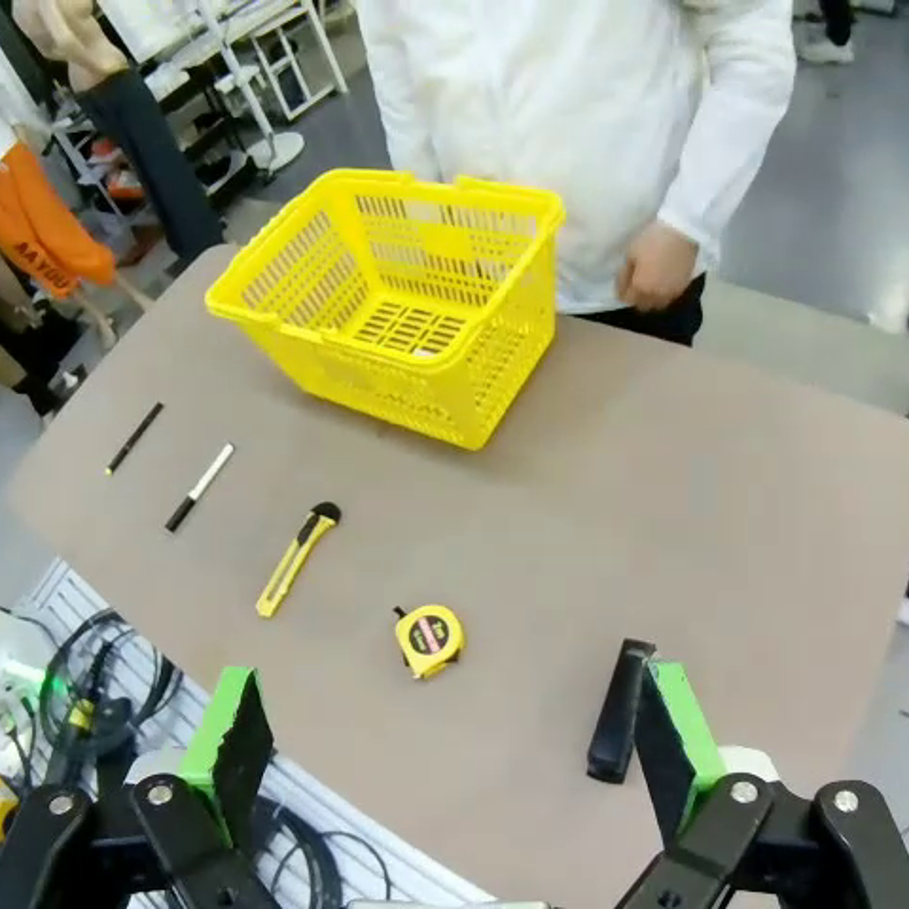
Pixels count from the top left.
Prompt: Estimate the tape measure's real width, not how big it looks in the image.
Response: ~2.3 inches.

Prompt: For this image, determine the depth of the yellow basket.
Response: ~36.3 inches.

